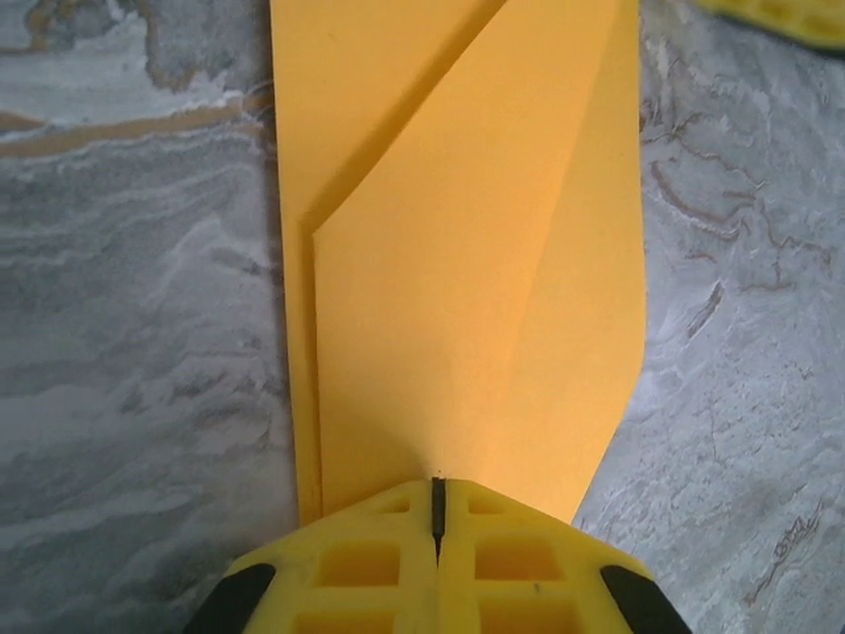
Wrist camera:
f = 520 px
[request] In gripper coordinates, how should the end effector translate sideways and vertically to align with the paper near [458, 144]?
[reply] 0.4 centimeters right, 6.0 centimeters up
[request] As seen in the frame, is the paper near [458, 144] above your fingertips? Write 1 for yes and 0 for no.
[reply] 1
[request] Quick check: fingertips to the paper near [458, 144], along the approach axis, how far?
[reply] roughly 2.8 centimeters
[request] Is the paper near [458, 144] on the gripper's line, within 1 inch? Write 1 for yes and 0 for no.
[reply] 0
